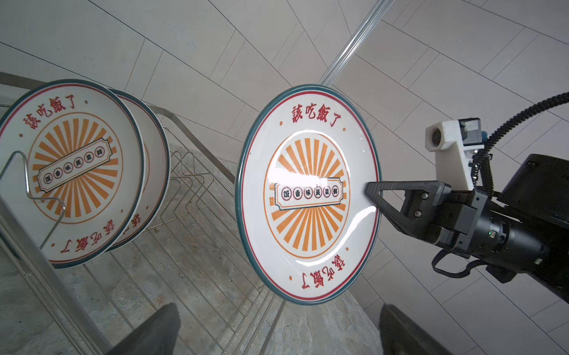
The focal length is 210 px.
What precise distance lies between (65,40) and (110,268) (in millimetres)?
389

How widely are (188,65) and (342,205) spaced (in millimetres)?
502

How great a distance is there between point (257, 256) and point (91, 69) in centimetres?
51.1

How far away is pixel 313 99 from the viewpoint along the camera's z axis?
217 millimetres

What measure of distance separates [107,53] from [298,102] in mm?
453

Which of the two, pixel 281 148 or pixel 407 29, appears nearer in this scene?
pixel 281 148

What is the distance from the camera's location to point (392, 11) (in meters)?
0.787

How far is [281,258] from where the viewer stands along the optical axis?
0.192 m

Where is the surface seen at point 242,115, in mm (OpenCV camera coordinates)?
(-146, -193, 738)

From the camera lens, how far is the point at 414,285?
0.651m

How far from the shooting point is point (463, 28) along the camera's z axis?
2.239 ft

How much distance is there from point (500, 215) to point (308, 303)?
0.855 ft

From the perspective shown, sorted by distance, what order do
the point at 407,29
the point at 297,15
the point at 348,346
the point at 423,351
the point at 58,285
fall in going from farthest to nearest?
1. the point at 407,29
2. the point at 297,15
3. the point at 348,346
4. the point at 58,285
5. the point at 423,351

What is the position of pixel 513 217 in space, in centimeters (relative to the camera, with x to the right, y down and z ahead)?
(26.8, 4.4, 25.5)

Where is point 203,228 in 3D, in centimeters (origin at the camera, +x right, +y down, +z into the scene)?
(-16.9, 10.1, 42.9)

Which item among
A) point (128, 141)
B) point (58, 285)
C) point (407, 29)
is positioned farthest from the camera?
point (407, 29)

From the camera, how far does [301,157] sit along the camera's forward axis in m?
0.220

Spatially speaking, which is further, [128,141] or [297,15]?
[297,15]

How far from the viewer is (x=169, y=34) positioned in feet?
1.550

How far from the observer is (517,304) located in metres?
0.543

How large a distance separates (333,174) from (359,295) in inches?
25.38

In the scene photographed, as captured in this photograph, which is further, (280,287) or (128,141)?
(128,141)

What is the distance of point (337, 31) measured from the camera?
762 millimetres
